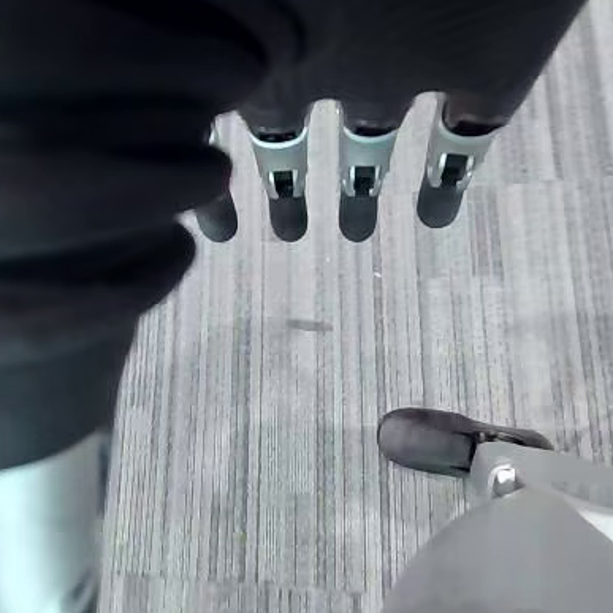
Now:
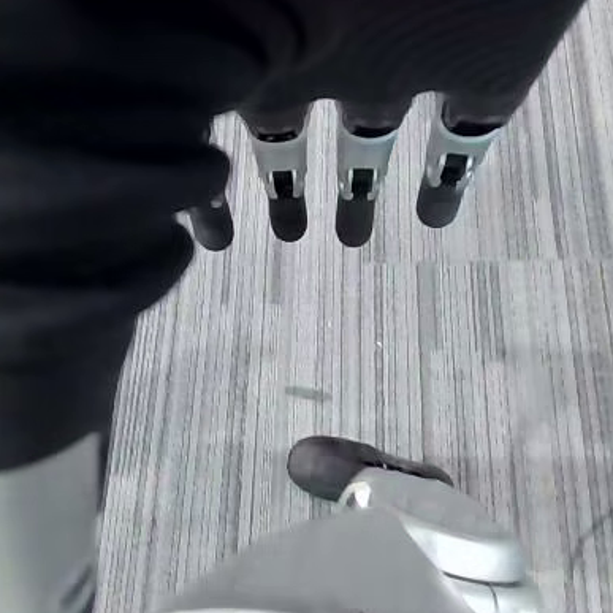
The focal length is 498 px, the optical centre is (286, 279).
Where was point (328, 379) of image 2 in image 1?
[328, 310]
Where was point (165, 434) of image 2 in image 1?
[175, 371]
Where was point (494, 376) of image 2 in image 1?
[493, 298]
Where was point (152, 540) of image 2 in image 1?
[169, 467]
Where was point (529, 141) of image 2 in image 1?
hidden
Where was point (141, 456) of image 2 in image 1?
[154, 392]
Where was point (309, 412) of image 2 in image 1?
[311, 344]
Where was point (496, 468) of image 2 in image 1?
[495, 387]
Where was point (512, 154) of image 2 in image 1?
hidden
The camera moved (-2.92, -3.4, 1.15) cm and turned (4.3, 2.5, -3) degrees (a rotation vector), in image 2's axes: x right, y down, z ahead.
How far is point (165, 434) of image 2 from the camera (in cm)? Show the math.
In image 1: (175, 371)
Lens distortion: small
With the camera's turn undone = (175, 371) rotated by (-4.3, -2.5, 3) degrees = (144, 405)
Disparity in y = 405 - 434 = -29 px
Pixels from centre = 405 - 279 = 126 px
Depth = (focal length * move down - pixels from centre * move ahead) / disparity = (498 * (-3.4) - 126 * 1.15) / (-29) = (-1693.2 - 144.9) / (-29) = -1838.1 / (-29) = 63.4 cm
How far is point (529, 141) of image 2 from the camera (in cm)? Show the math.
In image 1: hidden, so can't triangulate
Depth by eye: about 67.6 cm
